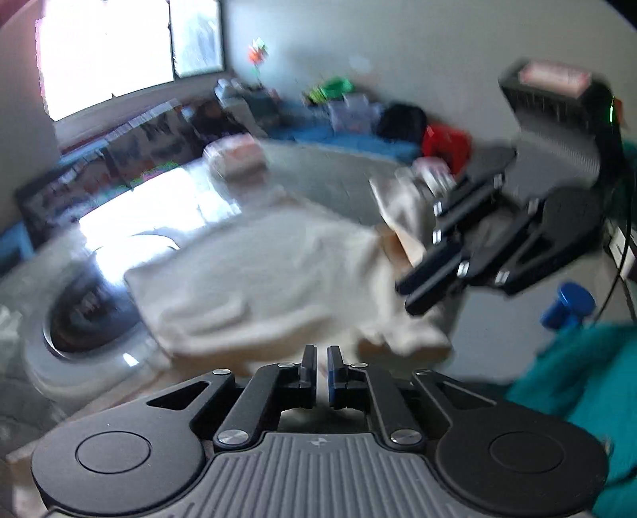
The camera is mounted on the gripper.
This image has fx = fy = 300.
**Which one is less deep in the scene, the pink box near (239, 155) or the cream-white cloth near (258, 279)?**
The cream-white cloth is closest.

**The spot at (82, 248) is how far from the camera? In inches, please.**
Around 16.0 in.

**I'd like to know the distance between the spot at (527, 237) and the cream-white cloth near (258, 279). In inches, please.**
Looks like 10.1 in.

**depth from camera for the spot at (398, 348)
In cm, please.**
Roughly 22.6 cm from the viewpoint.

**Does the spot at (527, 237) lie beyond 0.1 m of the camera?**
yep

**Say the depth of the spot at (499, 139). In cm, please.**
Approximately 164.7 cm.

